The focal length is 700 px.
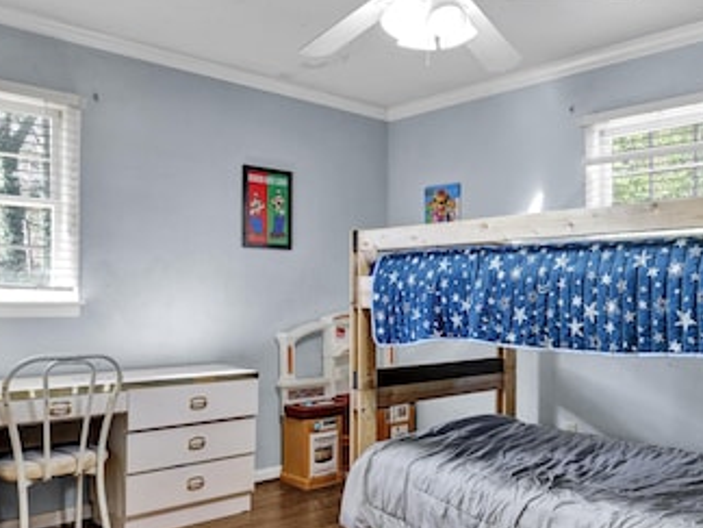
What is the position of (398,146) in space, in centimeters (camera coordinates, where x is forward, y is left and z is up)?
(508, -36, 83)

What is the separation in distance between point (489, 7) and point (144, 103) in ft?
6.45

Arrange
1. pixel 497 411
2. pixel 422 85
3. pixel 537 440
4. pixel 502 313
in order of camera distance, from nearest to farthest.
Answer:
1. pixel 502 313
2. pixel 537 440
3. pixel 497 411
4. pixel 422 85

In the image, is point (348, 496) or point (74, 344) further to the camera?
point (74, 344)

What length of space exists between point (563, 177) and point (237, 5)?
1894 mm

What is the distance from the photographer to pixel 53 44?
3891 mm

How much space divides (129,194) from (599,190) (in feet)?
8.33

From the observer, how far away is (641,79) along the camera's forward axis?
355 cm

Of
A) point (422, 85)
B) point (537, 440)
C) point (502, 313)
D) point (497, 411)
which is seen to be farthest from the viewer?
point (422, 85)

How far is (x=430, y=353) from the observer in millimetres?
4684

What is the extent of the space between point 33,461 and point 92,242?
1.17m

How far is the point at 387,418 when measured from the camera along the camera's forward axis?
451cm

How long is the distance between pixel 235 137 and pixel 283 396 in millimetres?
1594

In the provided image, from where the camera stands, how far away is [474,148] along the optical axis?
447 centimetres

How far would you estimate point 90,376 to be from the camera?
11.9ft

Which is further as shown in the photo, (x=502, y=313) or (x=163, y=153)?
(x=163, y=153)

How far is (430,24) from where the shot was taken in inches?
93.0

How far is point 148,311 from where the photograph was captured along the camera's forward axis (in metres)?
4.09

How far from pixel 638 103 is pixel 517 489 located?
2173 mm

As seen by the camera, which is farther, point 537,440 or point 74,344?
point 74,344

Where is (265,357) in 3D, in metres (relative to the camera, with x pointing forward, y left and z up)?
(4.50, 0.50, -0.59)

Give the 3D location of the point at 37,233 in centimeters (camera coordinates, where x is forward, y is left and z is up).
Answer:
(384, 150, 13)

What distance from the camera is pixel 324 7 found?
3394mm
